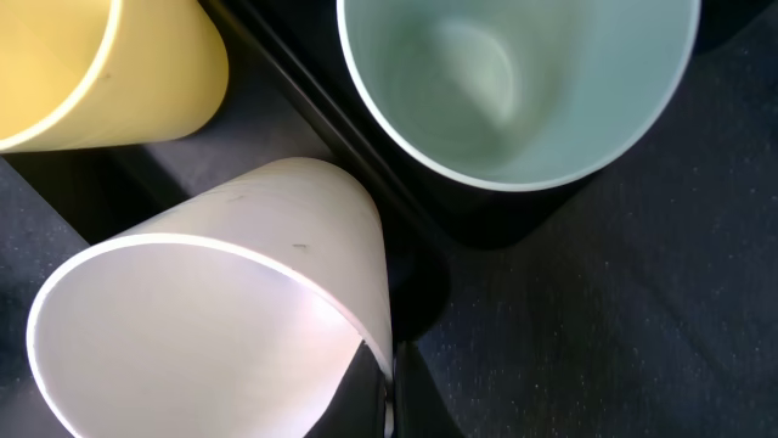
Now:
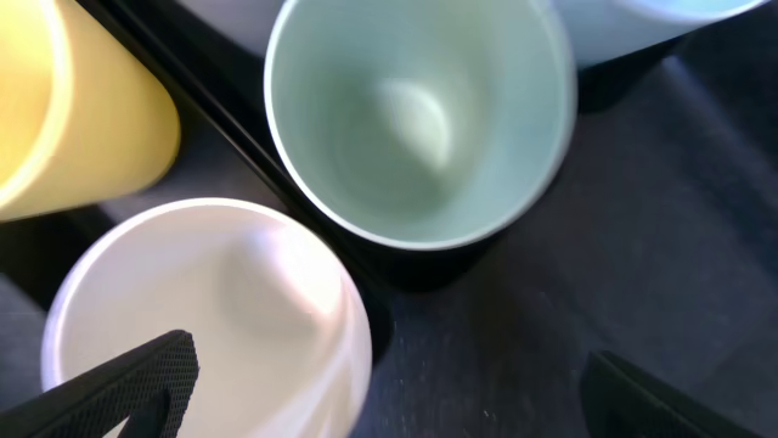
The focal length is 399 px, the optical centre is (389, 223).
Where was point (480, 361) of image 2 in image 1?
[535, 331]
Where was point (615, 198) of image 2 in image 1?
[698, 160]
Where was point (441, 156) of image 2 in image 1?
[506, 105]
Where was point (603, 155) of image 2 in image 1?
[688, 110]
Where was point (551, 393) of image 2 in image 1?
[609, 370]
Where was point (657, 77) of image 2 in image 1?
[764, 18]
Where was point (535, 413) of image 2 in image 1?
[590, 389]
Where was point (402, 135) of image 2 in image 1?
[464, 83]
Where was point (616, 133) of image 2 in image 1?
[706, 85]
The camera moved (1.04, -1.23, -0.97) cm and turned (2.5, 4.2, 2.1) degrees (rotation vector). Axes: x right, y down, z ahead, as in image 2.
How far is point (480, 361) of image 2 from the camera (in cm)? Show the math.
Match in image 1: (535, 331)
Lens distortion: small
With the camera's turn undone = (535, 331) rotated by (-2.5, -4.2, -2.1) degrees = (508, 342)
Disparity in x = 508 − 480 = 28 px
Pixels from centre = 508 − 389 = 119 px
Depth = (focal length × move right − pixels from centre × move ahead) / disparity = (399 × 1.04 − 119 × (-0.97)) / 28 = (414.96 − (-115.43)) / 28 = 530.39 / 28 = 18.9 cm
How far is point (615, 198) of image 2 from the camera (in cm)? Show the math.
Match in image 1: (698, 160)
Lens distortion: small
With the camera's turn undone = (698, 160) rotated by (-2.5, -4.2, -2.1) degrees = (650, 170)
Disparity in x = 650 − 615 = 35 px
Pixels from centre = 650 − 389 = 261 px
Depth = (focal length × move right − pixels from centre × move ahead) / disparity = (399 × 1.04 − 261 × (-0.97)) / 35 = (414.96 − (-253.17)) / 35 = 668.13 / 35 = 19.1 cm
